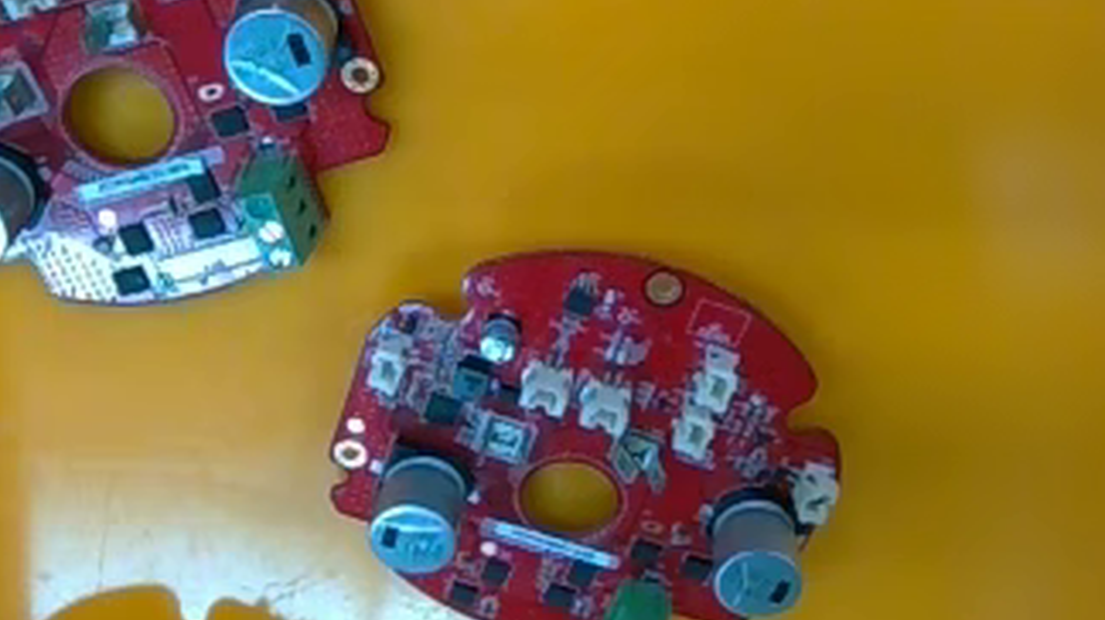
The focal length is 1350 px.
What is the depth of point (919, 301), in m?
0.250
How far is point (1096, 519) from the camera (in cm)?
26.7
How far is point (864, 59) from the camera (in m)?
0.234
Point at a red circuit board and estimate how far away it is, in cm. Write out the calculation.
Location: (608, 338)
Edges: (335, 447), (837, 447)
Apparent size = 837 - 335 = 502 px
Actual size ≈ 9.4 cm
Distance from the camera = focal length * actual size / apparent size = 1350 * 9.4 / 502 = 25.3 cm
